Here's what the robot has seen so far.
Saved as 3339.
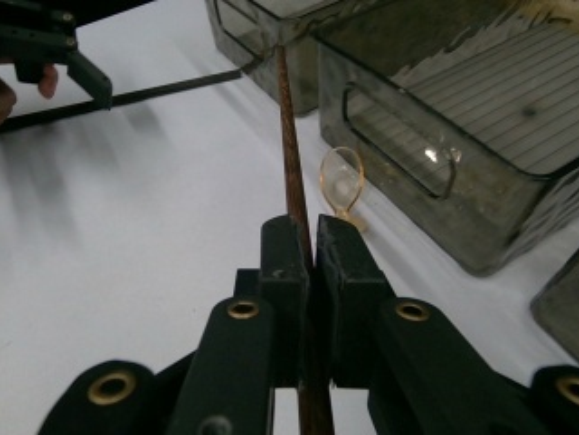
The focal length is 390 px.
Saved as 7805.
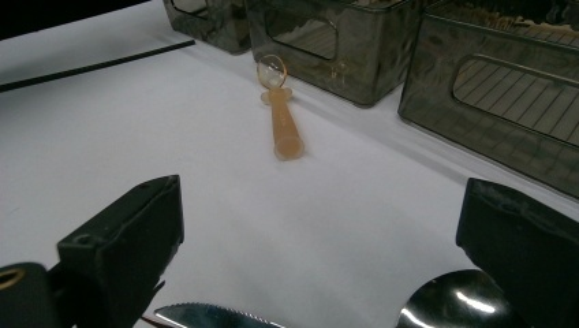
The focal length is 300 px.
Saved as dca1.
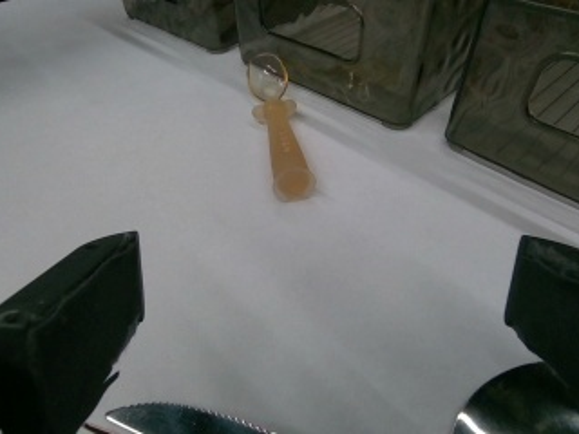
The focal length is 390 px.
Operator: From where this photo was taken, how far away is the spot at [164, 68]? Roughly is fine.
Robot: 12 inches.
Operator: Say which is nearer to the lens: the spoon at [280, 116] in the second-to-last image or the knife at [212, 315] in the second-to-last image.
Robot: The knife.
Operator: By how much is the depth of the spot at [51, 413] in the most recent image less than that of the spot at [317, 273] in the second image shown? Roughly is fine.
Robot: 4 inches.
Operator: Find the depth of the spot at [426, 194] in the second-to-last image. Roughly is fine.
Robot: 7 inches.
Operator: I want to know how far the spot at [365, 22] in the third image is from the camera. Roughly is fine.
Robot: 8 inches.
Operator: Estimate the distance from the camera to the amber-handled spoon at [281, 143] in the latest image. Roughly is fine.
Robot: 8 inches.
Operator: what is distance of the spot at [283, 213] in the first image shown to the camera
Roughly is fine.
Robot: 10 inches.
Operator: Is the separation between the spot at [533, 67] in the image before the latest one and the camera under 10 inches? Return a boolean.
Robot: True
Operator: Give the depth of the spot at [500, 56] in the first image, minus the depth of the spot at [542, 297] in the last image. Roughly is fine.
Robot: 10 inches.
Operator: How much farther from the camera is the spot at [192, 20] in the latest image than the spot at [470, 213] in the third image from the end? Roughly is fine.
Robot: 5 inches.
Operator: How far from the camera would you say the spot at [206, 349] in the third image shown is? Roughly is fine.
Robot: 6 inches.
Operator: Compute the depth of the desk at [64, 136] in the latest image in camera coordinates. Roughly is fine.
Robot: 10 inches.
